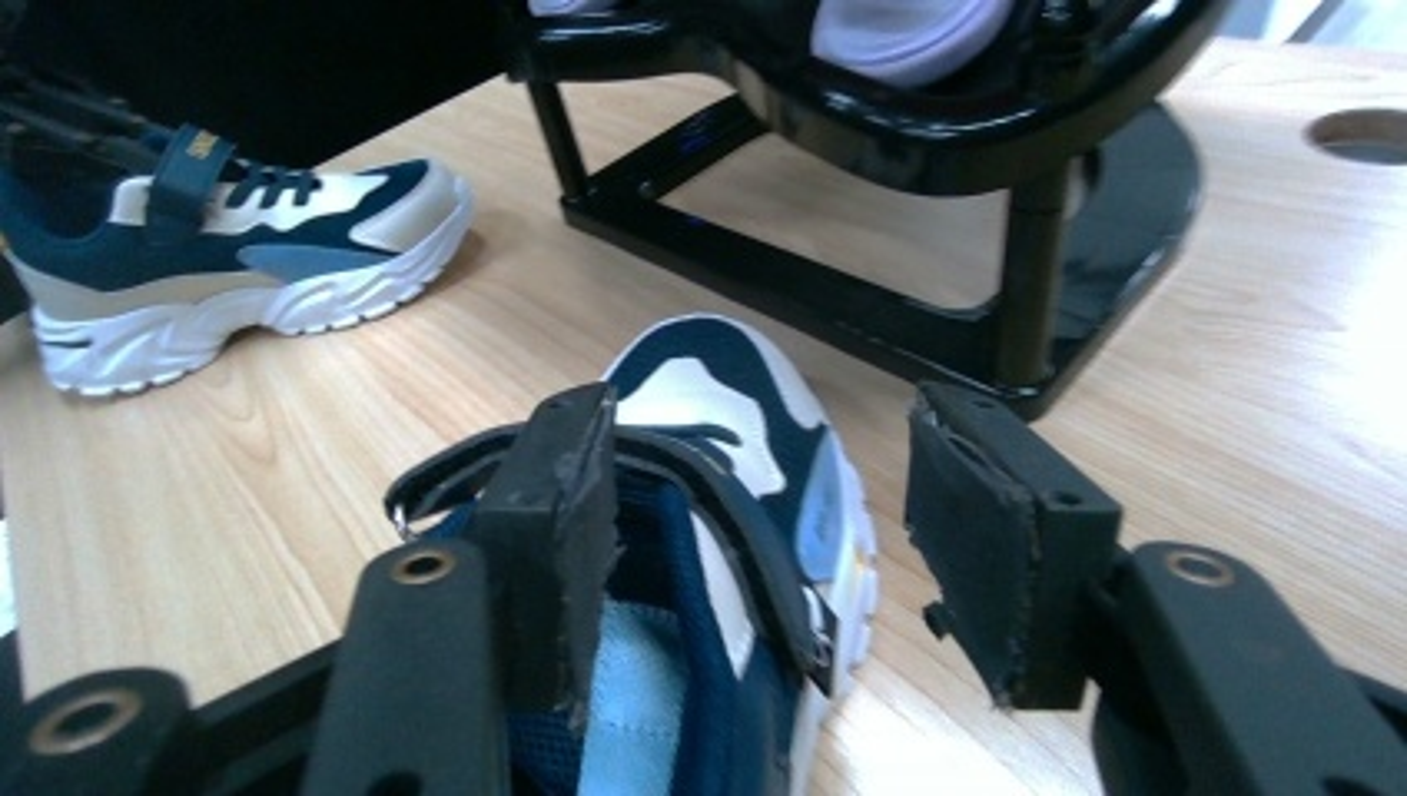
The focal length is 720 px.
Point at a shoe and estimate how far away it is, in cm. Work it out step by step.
Location: (900, 41)
Opposite edges: (814, 44), (987, 44)
Size in the image = 987 - 814 = 173 px
Physical size ≈ 4.7 cm
Depth = focal length * physical size / size in the image = 720 * 4.7 / 173 = 19.6 cm
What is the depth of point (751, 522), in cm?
12.4
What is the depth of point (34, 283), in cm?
32.5
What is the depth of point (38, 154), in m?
0.32
